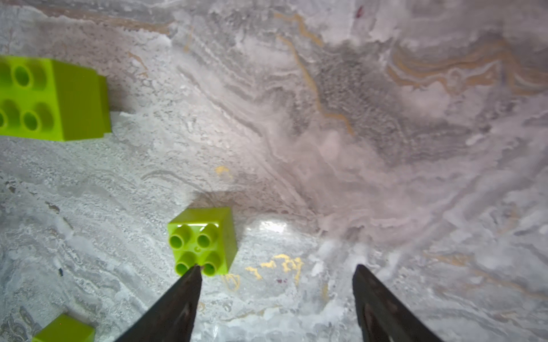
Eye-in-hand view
Prompt: how far do I still have to push forward to be even with the long lime green brick at column 54, row 99
(Unit: m)
Response: It's 0.020 metres.

Prompt: the move, not forward, that aims the claw at the long lime green brick at column 54, row 99? (Unit: m)
Response: 0.093 metres to the left and 0.076 metres up should do it.

